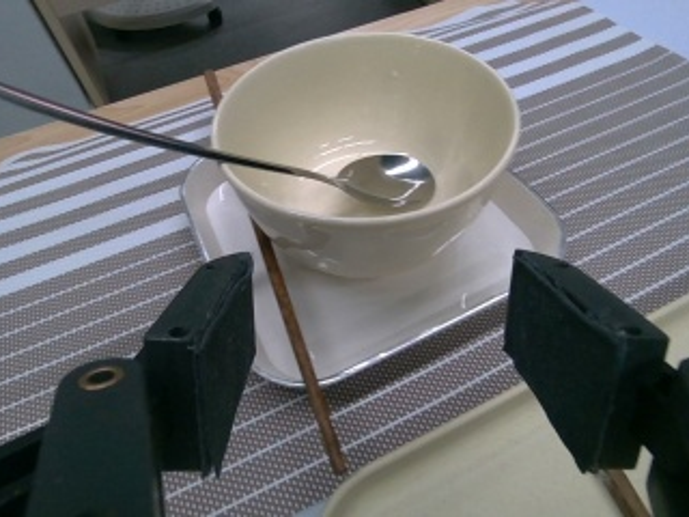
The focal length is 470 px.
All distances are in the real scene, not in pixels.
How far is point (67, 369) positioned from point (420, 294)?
0.16 metres

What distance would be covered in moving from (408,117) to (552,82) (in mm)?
129

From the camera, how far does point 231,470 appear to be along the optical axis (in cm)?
17.2

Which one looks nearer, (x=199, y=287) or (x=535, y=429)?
(x=199, y=287)

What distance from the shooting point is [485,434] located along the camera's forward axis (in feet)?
0.56

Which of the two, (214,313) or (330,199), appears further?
(330,199)

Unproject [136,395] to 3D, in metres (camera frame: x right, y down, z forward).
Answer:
(-0.028, 0.019, 0.063)

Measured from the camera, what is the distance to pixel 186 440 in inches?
2.86

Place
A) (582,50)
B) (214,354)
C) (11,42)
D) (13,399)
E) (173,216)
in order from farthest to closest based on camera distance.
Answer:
(11,42)
(582,50)
(173,216)
(13,399)
(214,354)

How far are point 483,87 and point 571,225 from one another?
3.28 inches

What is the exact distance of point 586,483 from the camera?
16.1cm

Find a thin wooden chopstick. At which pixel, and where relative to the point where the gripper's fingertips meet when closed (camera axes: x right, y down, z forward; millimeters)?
(296, 347), offset (-25, 26, 61)

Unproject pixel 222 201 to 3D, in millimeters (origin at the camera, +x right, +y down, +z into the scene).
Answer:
(-67, -31, 256)

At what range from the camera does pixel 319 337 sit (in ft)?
0.66

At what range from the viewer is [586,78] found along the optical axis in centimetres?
30.4

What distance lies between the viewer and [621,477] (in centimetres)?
15.7

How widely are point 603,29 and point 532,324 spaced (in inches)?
13.40

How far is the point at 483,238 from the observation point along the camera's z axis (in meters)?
0.23

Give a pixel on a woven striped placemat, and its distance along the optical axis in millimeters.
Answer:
(634, 151), 261 millimeters
